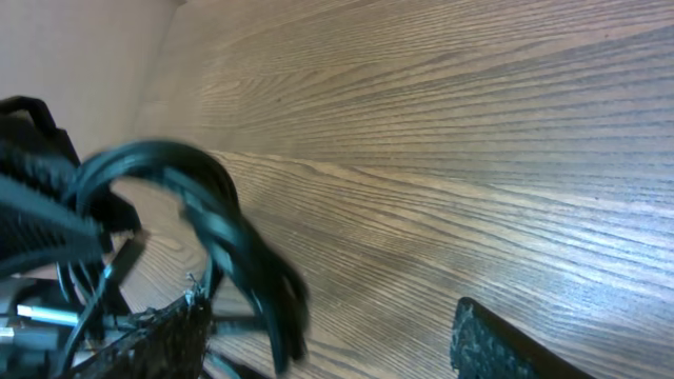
Estimate the distance between the camera and the spot at (262,141).
[A] 47 cm
[B] 12 cm
[C] 24 cm
[D] 93 cm
A
Between the spot at (534,356) and the spot at (592,87), which is at greater depth?
[A] the spot at (534,356)
[B] the spot at (592,87)
B
Relative to the camera, is the spot at (204,115) farther off than the spot at (631,335)?
[A] No
[B] Yes
B
If you stretched a string from the spot at (204,115) straight to the spot at (470,194), how long would it be?
[A] 76 cm
[B] 33 cm
[C] 116 cm
[D] 51 cm
D
Now find how far the spot at (119,48) is from the spot at (262,141).
[A] 128 cm
[B] 63 cm
[C] 31 cm
[D] 15 cm
B
How far away from the viewer does the spot at (119,48) sit?
[A] 178 cm
[B] 83 cm
B
What's the z-distance of the spot at (470,194) from the camera?
[A] 27 cm
[B] 62 cm
[C] 41 cm
A
Straight-line distance, the spot at (631,335) to the spot at (592,87)?
[A] 31 cm
[B] 11 cm
[C] 16 cm
[D] 22 cm
C
